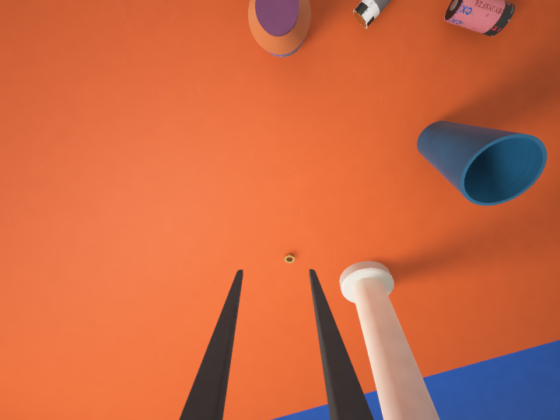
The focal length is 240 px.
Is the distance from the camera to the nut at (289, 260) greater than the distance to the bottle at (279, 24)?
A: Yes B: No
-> A
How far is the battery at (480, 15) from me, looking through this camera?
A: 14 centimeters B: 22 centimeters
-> B
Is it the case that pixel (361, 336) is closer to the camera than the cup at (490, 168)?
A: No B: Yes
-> A
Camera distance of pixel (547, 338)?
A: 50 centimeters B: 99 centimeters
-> A
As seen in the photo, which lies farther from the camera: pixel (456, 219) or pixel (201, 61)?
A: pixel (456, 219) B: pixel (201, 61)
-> A
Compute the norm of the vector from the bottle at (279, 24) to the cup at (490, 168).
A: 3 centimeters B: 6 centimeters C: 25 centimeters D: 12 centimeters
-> C
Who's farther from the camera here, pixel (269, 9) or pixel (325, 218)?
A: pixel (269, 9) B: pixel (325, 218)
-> B
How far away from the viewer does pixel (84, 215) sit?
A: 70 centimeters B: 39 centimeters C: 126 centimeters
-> B
